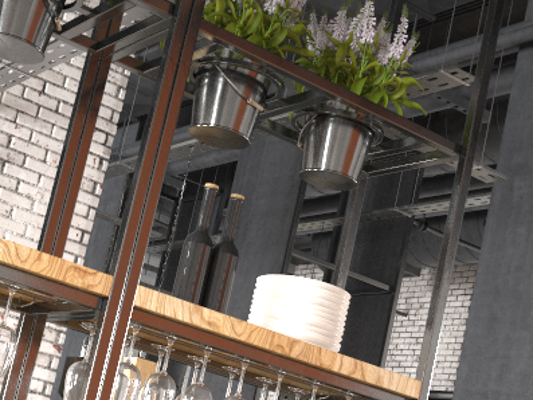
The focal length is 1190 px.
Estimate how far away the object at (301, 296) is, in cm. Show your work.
Edge pixels: (253, 291), (348, 295)
Real size ≈ 33.4 cm
Apparent size = √((348 − 253)² + (295 − 291)²) = 95 px
Distance from the camera = focal length × real size ÷ apparent size = 1190 × 33.4 ÷ 95 = 418.4 cm
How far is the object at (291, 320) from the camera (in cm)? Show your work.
Edge pixels: (247, 320), (345, 323)
Real size ≈ 34.1 cm
Apparent size = √((345 − 247)² + (323 − 320)²) = 98 px
Distance from the camera = focal length × real size ÷ apparent size = 1190 × 34.1 ÷ 98 = 414.1 cm
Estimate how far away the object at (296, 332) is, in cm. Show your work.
Edge pixels: (248, 318), (339, 344)
Real size ≈ 33.2 cm
Apparent size = √((339 − 248)² + (344 − 318)²) = 95 px
Distance from the camera = focal length × real size ÷ apparent size = 1190 × 33.2 ÷ 95 = 415.9 cm
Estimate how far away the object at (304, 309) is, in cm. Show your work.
Edge pixels: (252, 308), (345, 308)
Real size ≈ 32.7 cm
Apparent size = 345 − 252 = 93 px
Distance from the camera = focal length × real size ÷ apparent size = 1190 × 32.7 ÷ 93 = 418.4 cm
